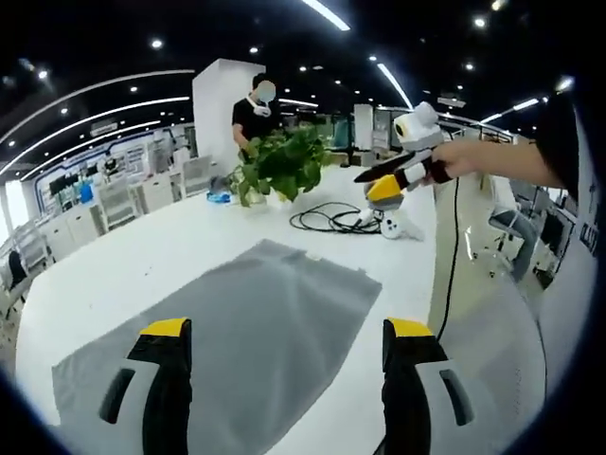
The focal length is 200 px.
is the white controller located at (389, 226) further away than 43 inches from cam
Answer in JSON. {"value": false}
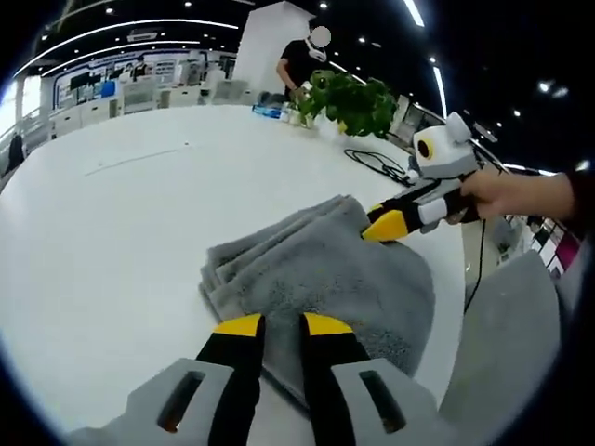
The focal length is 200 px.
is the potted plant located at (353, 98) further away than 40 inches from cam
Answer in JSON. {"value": false}
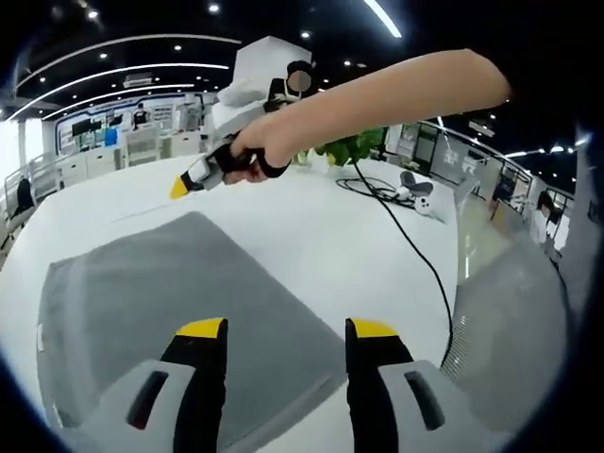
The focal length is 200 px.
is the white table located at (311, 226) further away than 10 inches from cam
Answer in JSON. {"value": true}
